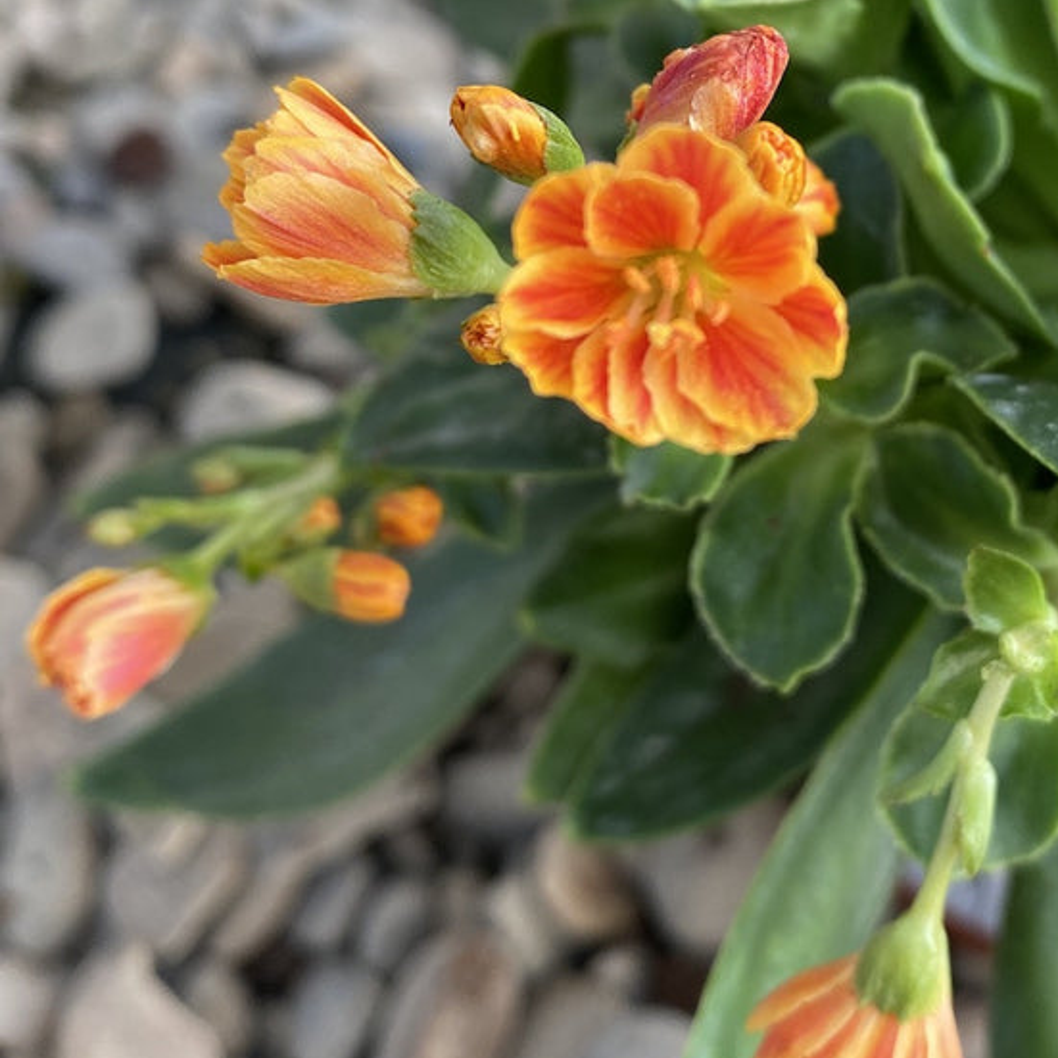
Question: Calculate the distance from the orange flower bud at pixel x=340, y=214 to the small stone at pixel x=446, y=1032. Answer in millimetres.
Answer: 118mm.

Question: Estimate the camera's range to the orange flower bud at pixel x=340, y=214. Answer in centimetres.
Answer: 16.5cm.

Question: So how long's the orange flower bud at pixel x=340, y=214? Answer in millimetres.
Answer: 22mm.

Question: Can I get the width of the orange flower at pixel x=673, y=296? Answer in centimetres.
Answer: 2.5cm.

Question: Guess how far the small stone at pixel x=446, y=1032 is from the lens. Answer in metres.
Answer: 0.251m.

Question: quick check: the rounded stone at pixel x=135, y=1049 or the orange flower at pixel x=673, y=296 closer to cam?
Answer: The orange flower.

